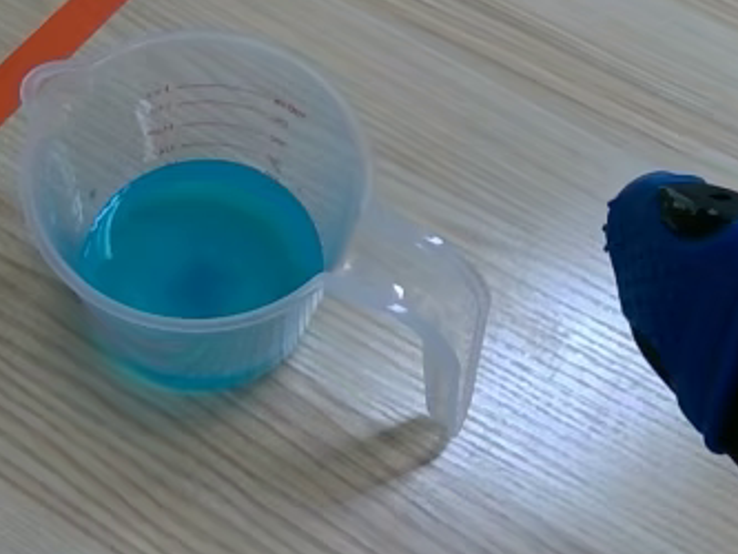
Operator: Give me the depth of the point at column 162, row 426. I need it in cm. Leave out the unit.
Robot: 29.1
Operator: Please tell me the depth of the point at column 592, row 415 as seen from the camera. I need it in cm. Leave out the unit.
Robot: 31.7
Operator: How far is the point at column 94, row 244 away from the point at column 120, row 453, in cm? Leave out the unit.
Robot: 6.8
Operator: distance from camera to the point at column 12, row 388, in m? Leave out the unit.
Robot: 0.288
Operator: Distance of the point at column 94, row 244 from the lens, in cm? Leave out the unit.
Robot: 28.6
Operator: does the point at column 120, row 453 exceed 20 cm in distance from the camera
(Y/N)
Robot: Y
